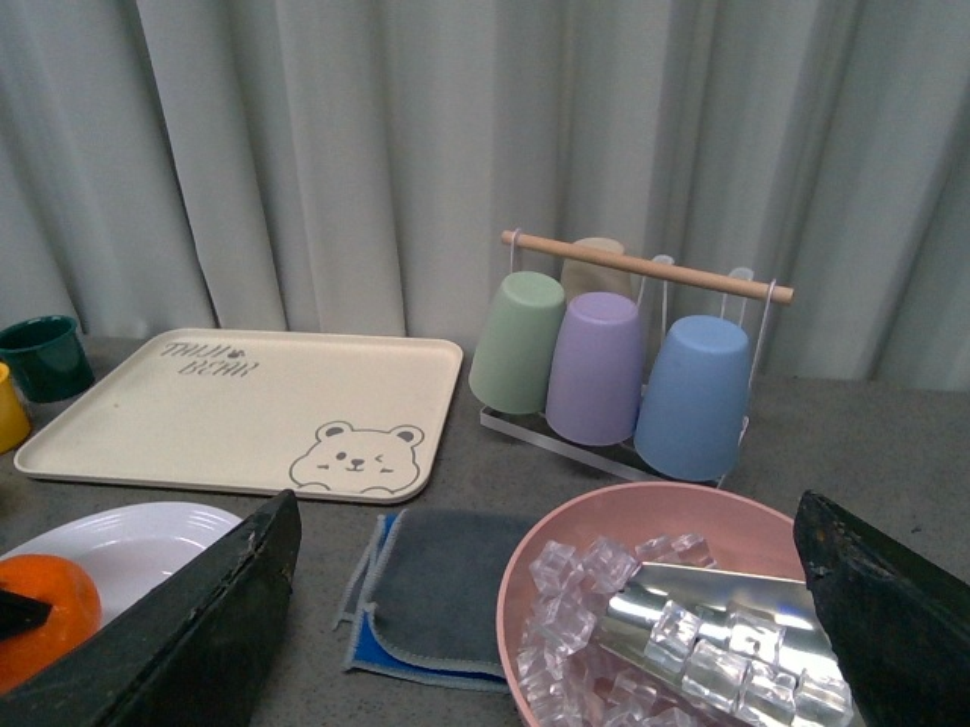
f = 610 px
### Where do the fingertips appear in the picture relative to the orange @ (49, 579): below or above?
In the picture, the fingertips are above the orange @ (49, 579).

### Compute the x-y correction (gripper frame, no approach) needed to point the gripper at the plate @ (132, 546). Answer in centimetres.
The alignment correction needed for the plate @ (132, 546) in the gripper frame is 26.4 cm left and 25.7 cm down.

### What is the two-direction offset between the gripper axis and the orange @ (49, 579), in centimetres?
The gripper should go 26.7 cm left and 21.5 cm down.

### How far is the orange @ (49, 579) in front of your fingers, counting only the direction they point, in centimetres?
16.8 cm more.

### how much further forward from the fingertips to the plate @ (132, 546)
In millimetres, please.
The plate @ (132, 546): 235 mm.

